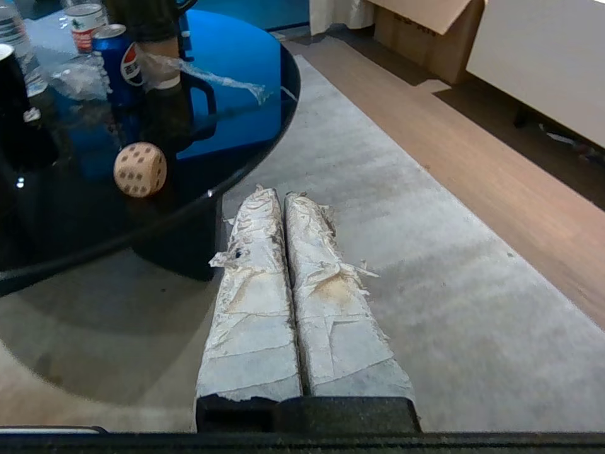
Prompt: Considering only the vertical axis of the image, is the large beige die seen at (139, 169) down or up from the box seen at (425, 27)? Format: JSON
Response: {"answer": "down"}

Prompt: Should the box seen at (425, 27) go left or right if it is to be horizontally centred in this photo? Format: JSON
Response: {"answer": "left"}

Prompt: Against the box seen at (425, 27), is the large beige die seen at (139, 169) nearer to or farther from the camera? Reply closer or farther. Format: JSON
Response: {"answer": "closer"}

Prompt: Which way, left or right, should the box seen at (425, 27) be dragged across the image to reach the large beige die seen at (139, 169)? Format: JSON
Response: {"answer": "left"}

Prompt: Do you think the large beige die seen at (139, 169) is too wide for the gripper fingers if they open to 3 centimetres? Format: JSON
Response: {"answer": true}

